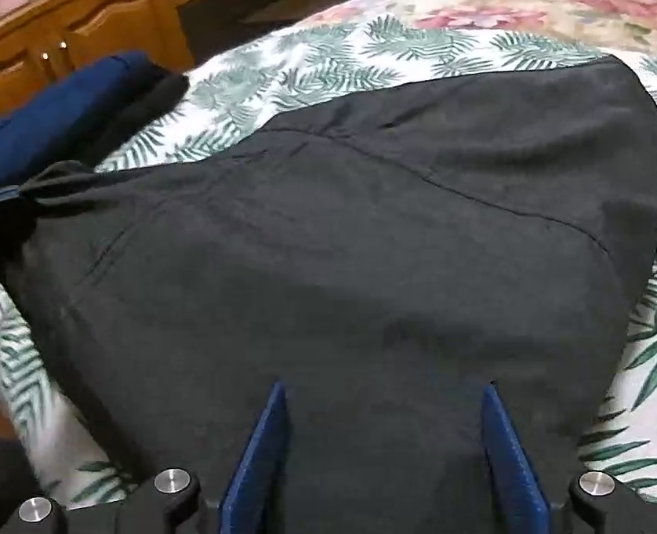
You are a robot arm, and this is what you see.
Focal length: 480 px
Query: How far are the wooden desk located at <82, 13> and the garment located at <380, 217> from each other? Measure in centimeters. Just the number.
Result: 120
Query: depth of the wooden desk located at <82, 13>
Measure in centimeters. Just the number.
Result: 99
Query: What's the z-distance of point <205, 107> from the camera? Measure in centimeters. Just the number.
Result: 58
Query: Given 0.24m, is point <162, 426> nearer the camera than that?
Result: Yes.
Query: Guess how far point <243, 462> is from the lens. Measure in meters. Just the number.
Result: 0.09
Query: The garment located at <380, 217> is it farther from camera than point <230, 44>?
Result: No.
